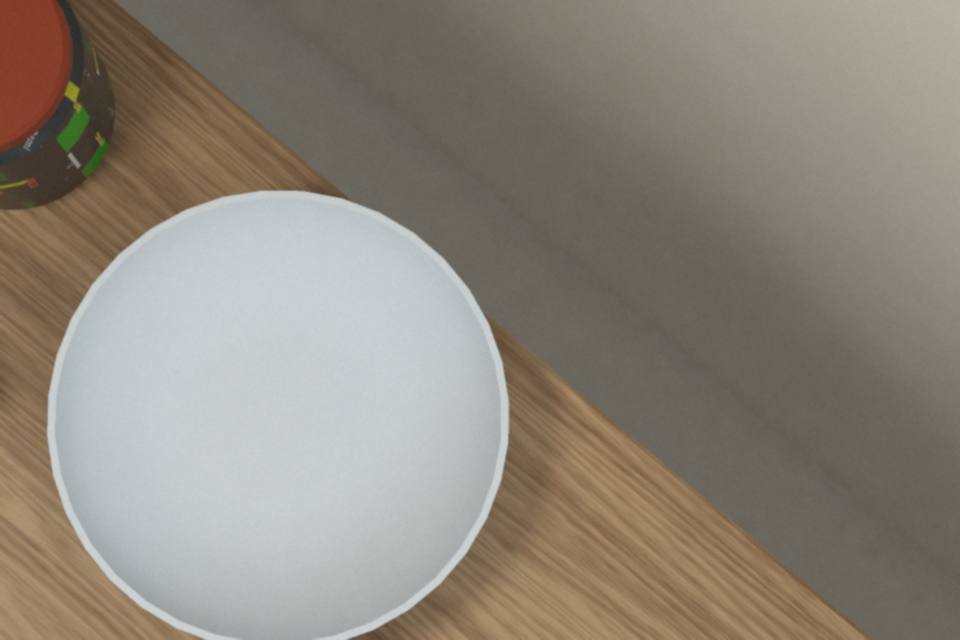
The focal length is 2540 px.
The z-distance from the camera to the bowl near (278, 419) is 1076 millimetres.
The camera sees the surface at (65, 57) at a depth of 964 millimetres.
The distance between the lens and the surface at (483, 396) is 1051 millimetres.
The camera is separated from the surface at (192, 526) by 1066 millimetres.
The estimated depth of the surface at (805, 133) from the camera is 1141 millimetres.
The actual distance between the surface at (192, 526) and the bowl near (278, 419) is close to 58 millimetres.
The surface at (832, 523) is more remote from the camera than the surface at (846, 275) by 595 millimetres.
